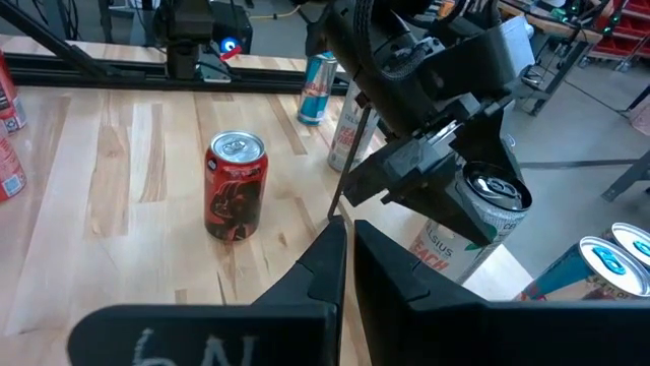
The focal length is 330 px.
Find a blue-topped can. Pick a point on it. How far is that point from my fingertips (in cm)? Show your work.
Where the fingertips would meet: pixel (355, 237), depth: about 10.9 cm
Blue-topped can: pixel (308, 113), depth: about 61.0 cm
Ahead = object depth - fingertip depth = 61.0 - 10.9 = 50.1 cm
Right of the fingertips: about -3.8 cm
Down from the fingertips: about -14.2 cm
Straight-line distance = sqrt(ahead^2 + right^2 + down^2) = sqrt(50.1^2 + (-3.8)^2 + (-14.2)^2) = 52.2 cm
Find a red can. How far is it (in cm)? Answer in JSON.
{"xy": [236, 156], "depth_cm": 32.3}
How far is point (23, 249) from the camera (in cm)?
32.8
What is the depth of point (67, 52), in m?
0.511
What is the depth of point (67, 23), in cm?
131.6
